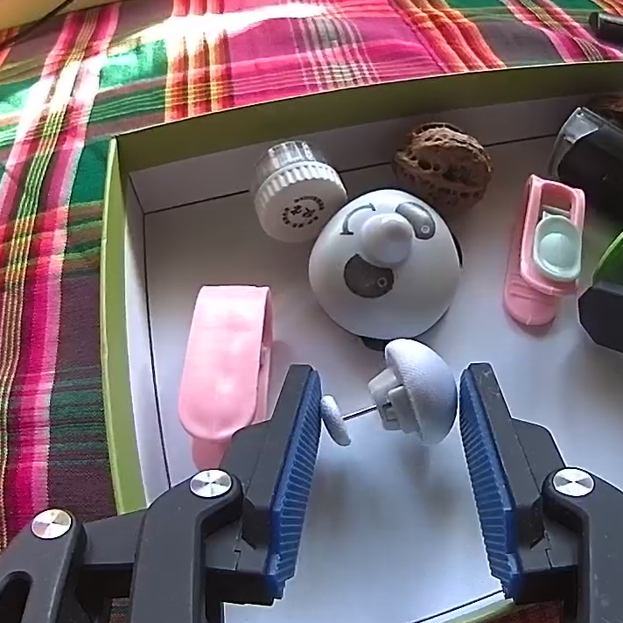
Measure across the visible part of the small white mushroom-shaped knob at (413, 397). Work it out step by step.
Physical size ≈ 1.8 cm
Edge pixels: (401, 430), (432, 350)
Size in pixels = √((432 − 401)² + (430 − 350)²) = 86 px
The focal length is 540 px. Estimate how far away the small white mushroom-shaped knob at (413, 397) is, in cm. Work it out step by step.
Distance = focal length × physical size / size in pixels = 540 × 1.8 / 86 = 11.3 cm
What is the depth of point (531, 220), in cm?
15.3
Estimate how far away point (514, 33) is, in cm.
26.7
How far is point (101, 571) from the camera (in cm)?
6.1
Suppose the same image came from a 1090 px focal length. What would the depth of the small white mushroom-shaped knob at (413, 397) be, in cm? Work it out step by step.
Distance = focal length × physical size / size in pixels = 1090 × 1.8 / 86 = 22.8 cm
